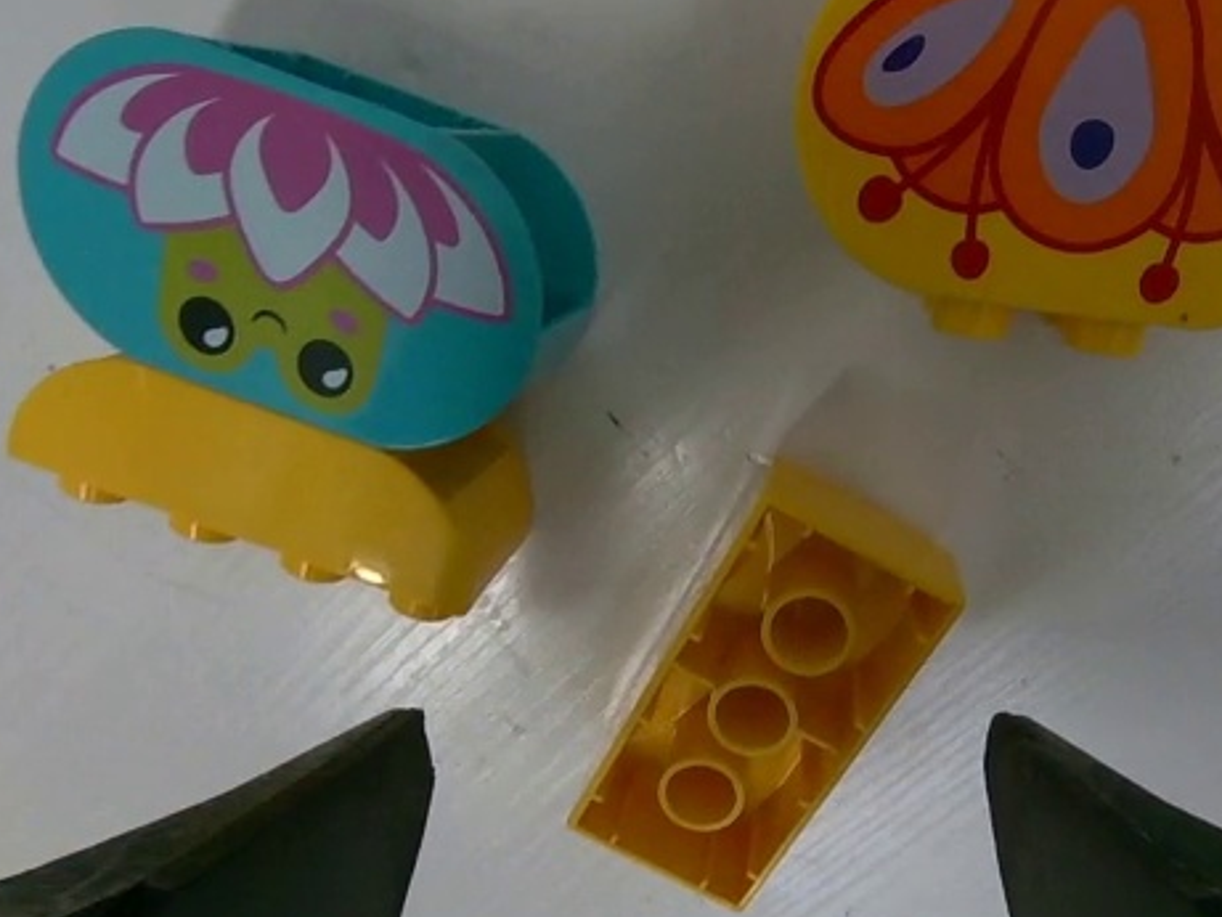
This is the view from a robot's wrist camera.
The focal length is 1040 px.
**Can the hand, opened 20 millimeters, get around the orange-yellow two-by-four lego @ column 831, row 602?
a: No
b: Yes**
a

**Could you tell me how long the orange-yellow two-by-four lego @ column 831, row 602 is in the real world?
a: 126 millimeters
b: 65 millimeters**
b

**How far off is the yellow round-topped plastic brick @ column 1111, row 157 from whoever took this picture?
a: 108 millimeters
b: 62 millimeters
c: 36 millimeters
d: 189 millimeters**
a

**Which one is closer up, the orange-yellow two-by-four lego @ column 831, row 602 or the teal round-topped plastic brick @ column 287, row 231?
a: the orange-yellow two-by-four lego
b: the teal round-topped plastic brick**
b

